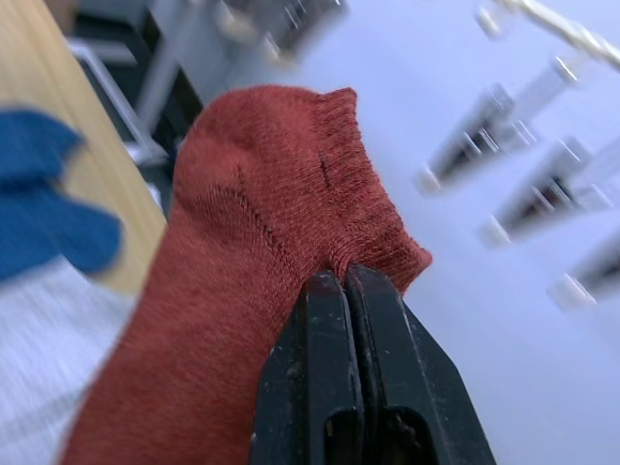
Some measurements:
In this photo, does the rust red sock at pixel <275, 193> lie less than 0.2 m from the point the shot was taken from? Yes.
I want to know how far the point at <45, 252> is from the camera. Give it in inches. Roughly 11.6 in.
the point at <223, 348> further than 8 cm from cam Yes.
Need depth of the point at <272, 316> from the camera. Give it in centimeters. Roughly 10.2 cm.
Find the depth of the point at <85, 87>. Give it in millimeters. Roughly 420 mm.
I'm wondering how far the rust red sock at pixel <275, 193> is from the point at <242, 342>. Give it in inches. Roughly 1.6 in.
